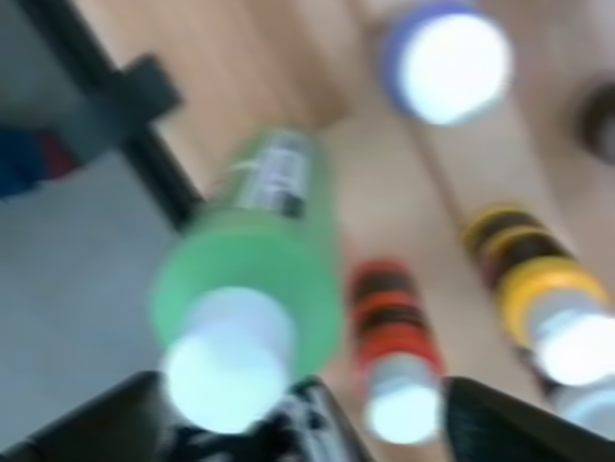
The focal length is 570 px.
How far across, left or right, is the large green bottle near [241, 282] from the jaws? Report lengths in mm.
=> 14 millimeters to the left.
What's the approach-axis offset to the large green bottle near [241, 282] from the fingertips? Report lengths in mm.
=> Approximately 32 millimeters.
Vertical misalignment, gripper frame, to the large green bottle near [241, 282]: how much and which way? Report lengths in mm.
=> 13 millimeters up.
